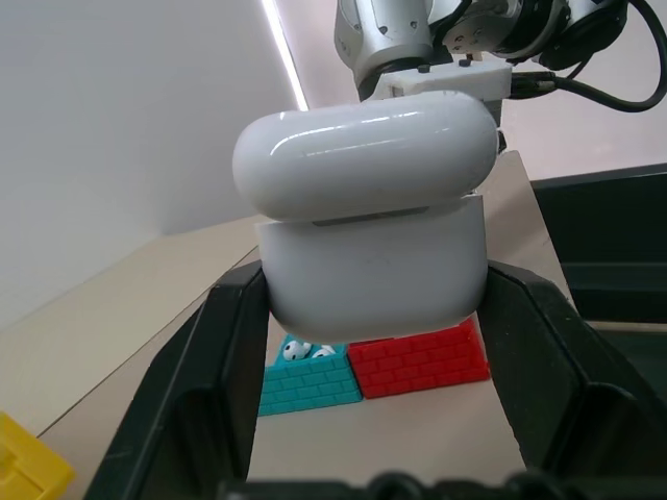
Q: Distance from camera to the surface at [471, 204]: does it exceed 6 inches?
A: no
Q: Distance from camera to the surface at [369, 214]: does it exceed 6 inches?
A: no
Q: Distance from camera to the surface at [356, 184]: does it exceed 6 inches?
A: no
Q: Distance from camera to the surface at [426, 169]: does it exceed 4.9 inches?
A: no
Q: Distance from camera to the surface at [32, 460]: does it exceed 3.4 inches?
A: yes
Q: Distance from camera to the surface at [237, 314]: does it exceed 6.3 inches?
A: no
